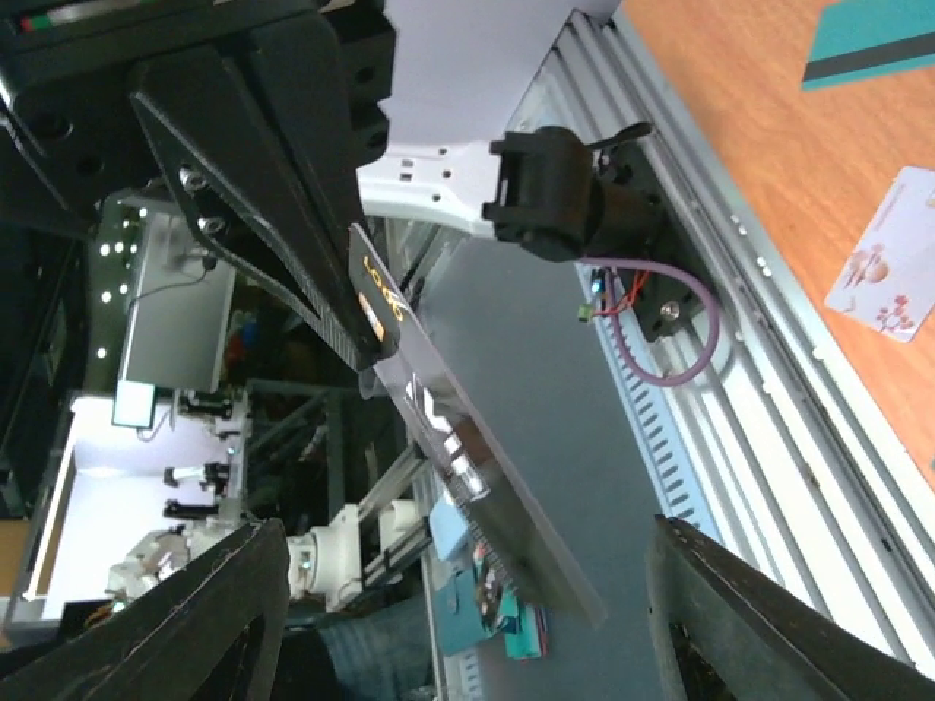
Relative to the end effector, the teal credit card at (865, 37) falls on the right.
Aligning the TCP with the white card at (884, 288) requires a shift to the right.
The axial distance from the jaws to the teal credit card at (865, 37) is 32.4 cm.
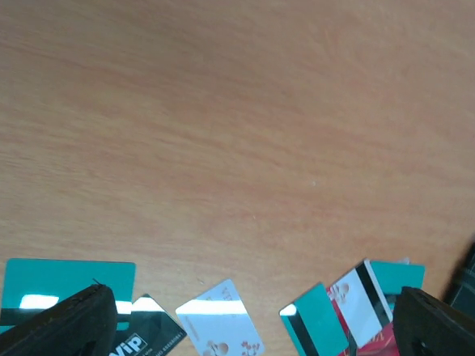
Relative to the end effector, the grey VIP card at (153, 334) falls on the left.
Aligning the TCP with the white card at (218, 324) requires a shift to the left.
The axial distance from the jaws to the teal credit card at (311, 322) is 15.7 cm.
